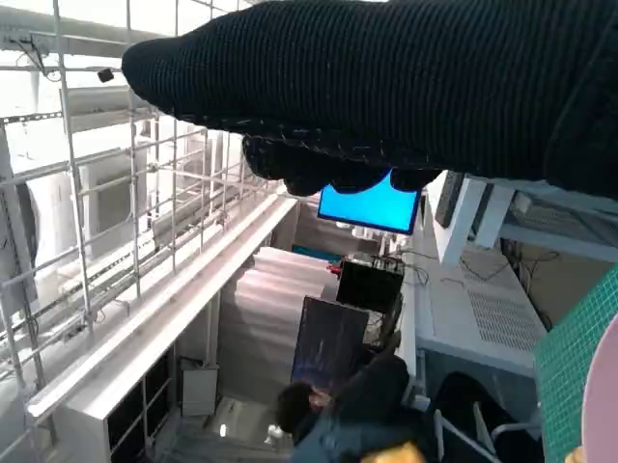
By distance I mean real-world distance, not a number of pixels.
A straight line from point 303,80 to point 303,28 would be 0.8 cm long.
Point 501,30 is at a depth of 5.4 cm.
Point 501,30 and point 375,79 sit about 1.8 cm from each other.
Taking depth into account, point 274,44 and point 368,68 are 1.6 cm apart.
